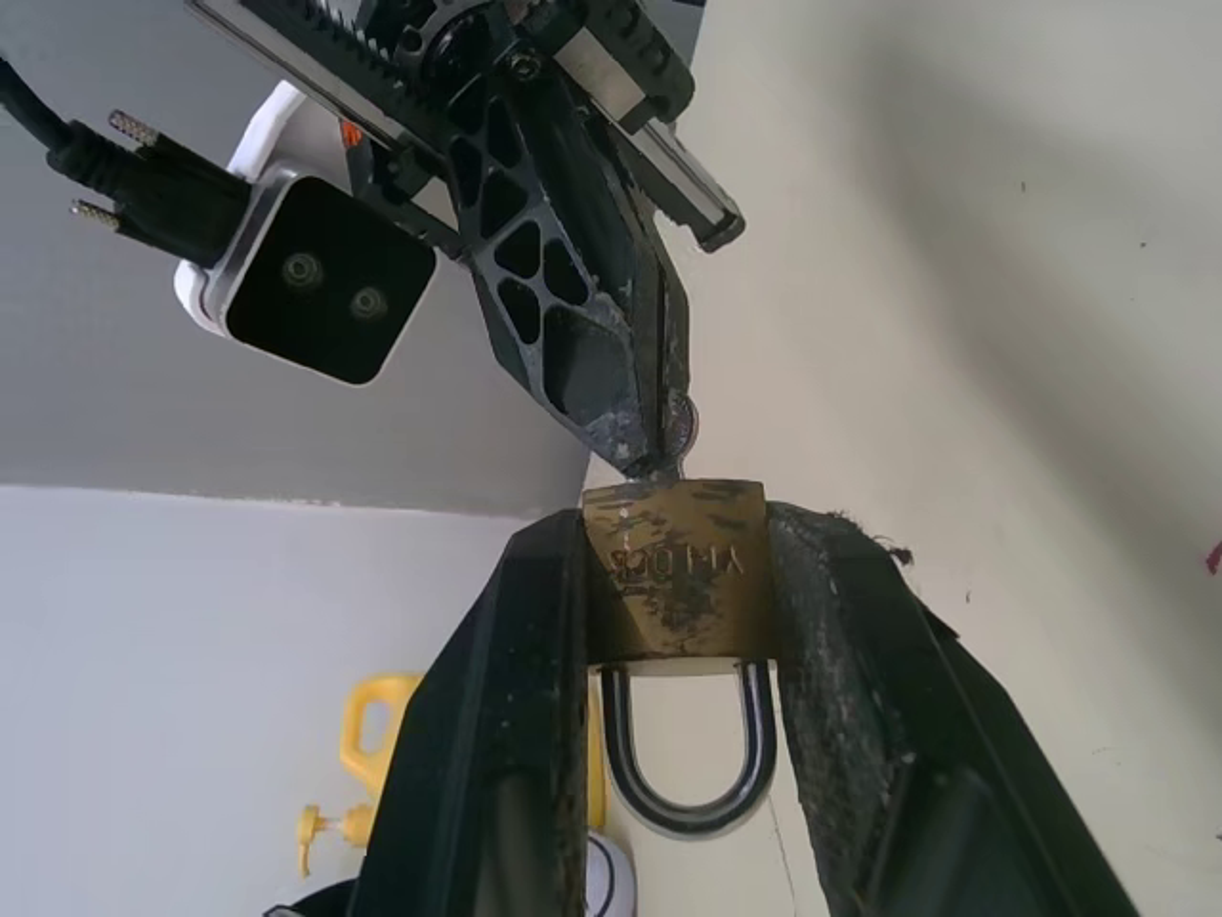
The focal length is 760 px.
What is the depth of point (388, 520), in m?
0.818
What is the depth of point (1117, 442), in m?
0.173
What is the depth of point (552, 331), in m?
0.107
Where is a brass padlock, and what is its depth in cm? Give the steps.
Pixel: (680, 583)
Opposite edges: (676, 482), (690, 837)
Size in pixels = √((690 - 676)² + (837 - 482)²) = 355 px
Actual size ≈ 4.4 cm
Distance = focal length · actual size / size in pixels = 760 · 4.4 / 355 = 9.4 cm
